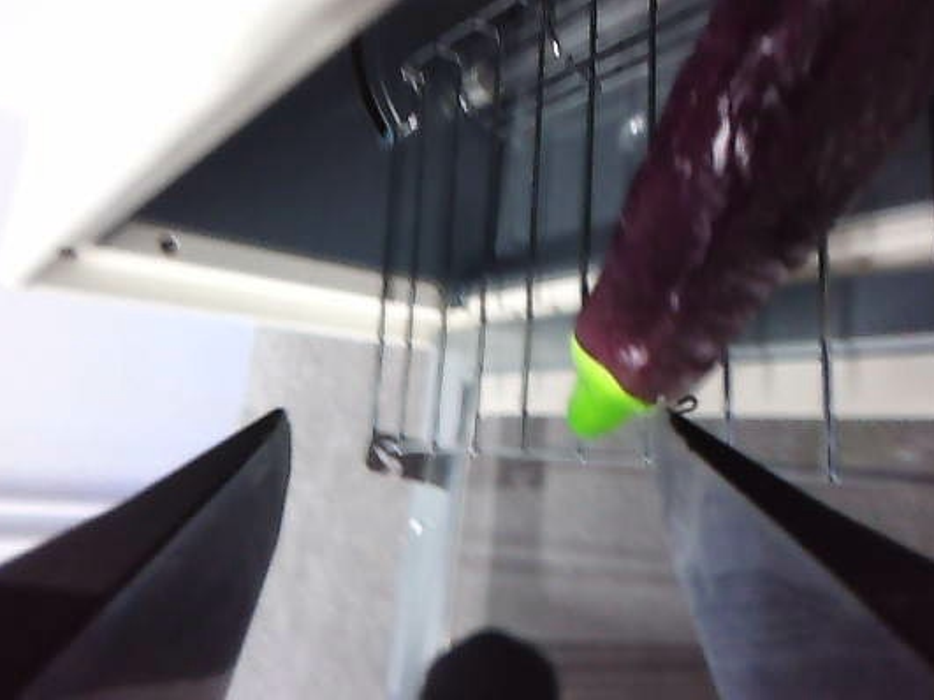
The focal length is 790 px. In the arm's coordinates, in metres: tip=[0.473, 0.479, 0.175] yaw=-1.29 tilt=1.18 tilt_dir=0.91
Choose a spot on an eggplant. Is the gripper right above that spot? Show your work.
Eggplant: at (781, 102)
Spot straight below the gripper: (913, 526)
Error right in the picture ≈ 0.048 m (measured in the arm's xy plane; from this camera angle, the point appears left of the landing spot)
Error up in the picture ≈ 0.053 m
Picture right, in the arm's axes = (cos(yaw), sin(yaw)) = (cos(-1.29), sin(-1.29)) = (0.277, -0.961)
Picture up, in the arm's axes = (-sin(yaw), cos(yaw)) = (0.961, 0.277)
Move = error right × picture right + error up × picture up = 0.048 × (0.277, -0.961) + 0.053 × (0.961, 0.277) = (0.064, -0.031) m
New position = tip + move = (0.473, 0.479) + (0.064, -0.031) = (0.537, 0.448) m
Length of the move = √(0.064² + (-0.031)²) = 0.071 m
Lined up (within 0.02 m)? 0.071 ≥ 0.02, so no
